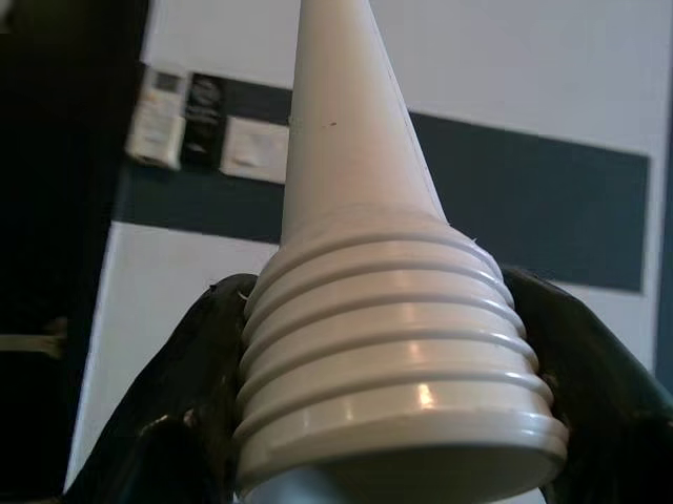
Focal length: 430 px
Roughly how far is the spot at pixel <385, 159> from the spot at pixel <167, 84> in the actual scene? roughly 19.7 inches
Roughly how far is the spot at pixel <105, 204> from the spot at pixel <654, 227> in the actual scene? roughly 28.3 inches
Roughly how far is the spot at pixel <128, 155> from the spot at pixel <255, 128> in the actual scene? roughly 5.9 inches
